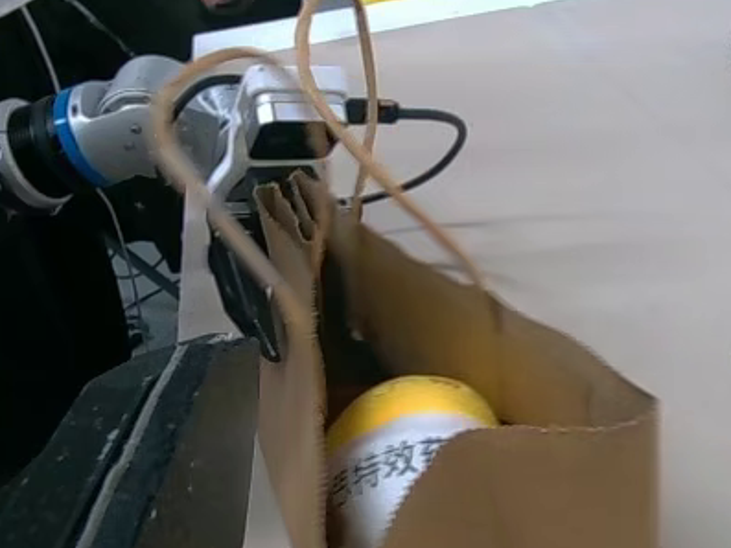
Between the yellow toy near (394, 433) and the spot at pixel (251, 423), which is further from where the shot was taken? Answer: The yellow toy near (394, 433).
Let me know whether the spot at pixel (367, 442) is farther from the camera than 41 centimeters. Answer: No
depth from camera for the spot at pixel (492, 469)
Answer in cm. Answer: The camera is 18.1 centimeters from the spot at pixel (492, 469).
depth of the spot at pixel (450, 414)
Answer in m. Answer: It's about 0.254 meters away.
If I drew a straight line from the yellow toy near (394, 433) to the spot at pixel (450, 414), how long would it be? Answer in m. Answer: I get 0.020 meters.
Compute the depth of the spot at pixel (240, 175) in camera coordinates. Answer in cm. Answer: Depth: 31.9 centimeters.
